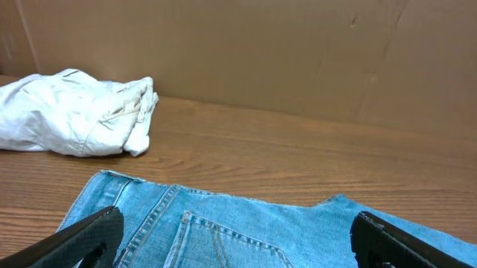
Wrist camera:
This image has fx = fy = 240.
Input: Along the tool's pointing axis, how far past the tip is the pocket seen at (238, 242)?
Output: 11.6 cm forward.
